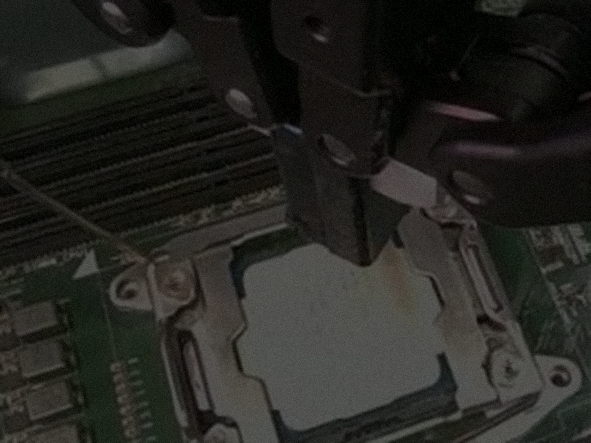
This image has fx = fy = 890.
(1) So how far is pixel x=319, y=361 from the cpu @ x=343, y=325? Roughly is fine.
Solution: 1cm
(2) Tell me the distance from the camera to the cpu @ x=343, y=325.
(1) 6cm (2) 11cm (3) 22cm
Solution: (3) 22cm
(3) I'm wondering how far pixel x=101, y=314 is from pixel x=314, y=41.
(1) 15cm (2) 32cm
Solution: (1) 15cm
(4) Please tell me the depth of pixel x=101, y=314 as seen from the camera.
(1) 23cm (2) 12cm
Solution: (1) 23cm
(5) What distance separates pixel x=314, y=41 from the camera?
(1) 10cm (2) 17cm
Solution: (1) 10cm
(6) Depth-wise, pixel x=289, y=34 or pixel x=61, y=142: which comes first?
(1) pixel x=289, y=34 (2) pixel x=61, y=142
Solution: (1) pixel x=289, y=34
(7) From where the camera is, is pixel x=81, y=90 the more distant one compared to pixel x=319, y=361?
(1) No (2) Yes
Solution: (2) Yes
